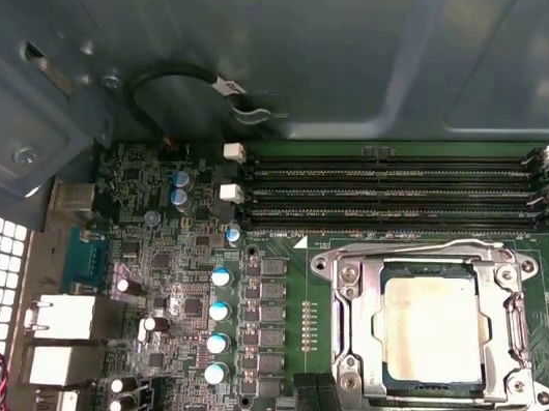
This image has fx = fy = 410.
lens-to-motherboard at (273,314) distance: 18 centimetres.
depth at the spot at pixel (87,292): 19 centimetres.
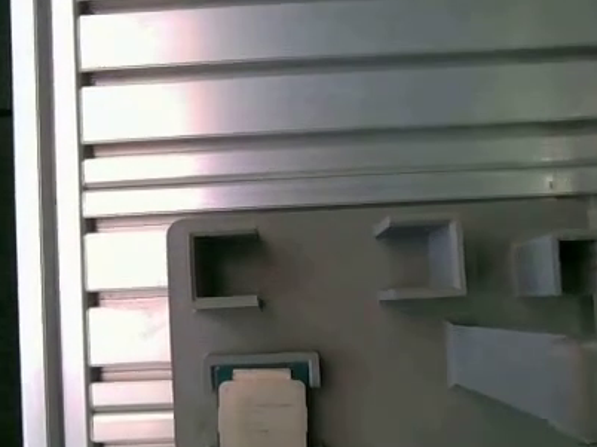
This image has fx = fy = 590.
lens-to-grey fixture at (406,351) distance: 30 centimetres.
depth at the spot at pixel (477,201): 32 centimetres.
